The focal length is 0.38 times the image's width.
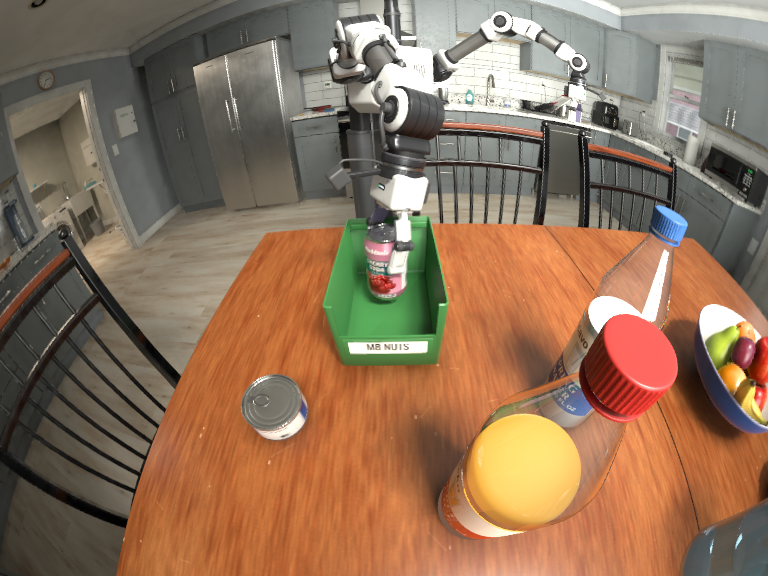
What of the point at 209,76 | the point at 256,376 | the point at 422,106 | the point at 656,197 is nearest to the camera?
the point at 422,106

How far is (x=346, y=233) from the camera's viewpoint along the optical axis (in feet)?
1.622

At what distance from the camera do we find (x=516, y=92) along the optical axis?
2.576 meters

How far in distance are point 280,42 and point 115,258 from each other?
121.00 inches

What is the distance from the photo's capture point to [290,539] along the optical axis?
0.228 metres

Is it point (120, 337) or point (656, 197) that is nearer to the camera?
point (656, 197)

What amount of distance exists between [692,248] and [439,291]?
1099mm

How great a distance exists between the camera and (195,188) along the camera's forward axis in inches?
116.09

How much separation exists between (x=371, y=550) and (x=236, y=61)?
3.195 metres

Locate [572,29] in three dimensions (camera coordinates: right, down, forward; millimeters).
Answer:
(1994, -2734, 1733)

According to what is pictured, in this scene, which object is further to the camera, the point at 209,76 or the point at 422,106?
the point at 209,76

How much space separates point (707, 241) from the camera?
120.2 centimetres

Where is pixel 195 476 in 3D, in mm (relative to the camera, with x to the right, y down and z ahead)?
(-252, 252, 275)

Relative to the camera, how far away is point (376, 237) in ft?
1.402

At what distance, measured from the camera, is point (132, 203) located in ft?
7.980

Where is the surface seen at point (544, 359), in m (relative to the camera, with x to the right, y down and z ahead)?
(0.251, 0.112, 0.400)

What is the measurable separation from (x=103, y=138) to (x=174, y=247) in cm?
161.3

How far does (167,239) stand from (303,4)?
2898 mm

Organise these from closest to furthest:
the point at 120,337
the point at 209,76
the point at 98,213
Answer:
the point at 120,337 < the point at 209,76 < the point at 98,213

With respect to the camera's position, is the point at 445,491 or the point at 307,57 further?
the point at 307,57

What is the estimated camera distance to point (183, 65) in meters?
1.969

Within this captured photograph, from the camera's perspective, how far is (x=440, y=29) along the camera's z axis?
6.546ft

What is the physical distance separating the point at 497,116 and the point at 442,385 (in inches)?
109.38
